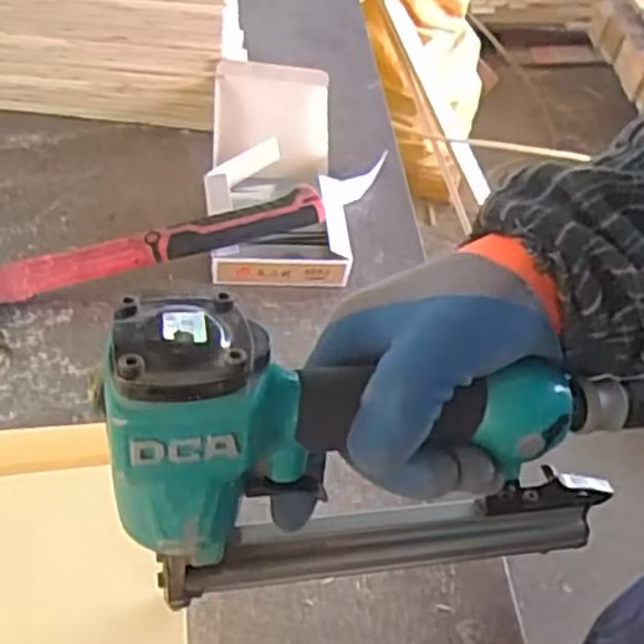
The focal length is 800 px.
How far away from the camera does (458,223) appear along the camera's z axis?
2000mm

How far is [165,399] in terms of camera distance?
28.1 centimetres

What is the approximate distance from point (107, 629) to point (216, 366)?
0.578 feet

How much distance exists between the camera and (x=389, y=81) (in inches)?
67.34

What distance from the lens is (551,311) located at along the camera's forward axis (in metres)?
0.339

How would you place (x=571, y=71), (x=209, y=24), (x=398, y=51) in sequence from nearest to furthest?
(x=209, y=24), (x=398, y=51), (x=571, y=71)

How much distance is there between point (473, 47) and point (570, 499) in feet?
5.429

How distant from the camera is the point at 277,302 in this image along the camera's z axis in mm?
710

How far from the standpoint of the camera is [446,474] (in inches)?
13.06

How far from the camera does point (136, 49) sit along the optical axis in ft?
2.713

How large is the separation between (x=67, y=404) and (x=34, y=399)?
2.7cm

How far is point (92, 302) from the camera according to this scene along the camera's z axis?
68.6 cm

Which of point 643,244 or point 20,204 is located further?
point 20,204

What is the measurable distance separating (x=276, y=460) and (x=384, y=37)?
1.488 m

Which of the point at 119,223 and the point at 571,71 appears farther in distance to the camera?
the point at 571,71

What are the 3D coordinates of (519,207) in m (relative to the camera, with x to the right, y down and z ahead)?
(0.082, -0.048, 0.339)

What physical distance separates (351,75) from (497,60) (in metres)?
1.587

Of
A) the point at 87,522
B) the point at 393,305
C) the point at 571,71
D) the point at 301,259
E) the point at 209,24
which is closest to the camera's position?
the point at 393,305

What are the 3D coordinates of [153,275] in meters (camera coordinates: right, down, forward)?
(-0.149, -0.041, 0.707)

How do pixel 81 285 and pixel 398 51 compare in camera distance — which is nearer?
pixel 81 285

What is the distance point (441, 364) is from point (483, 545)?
0.138m

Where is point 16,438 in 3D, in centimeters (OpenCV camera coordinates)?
(-17.1, 6.5, 44.7)

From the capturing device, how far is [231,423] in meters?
0.291
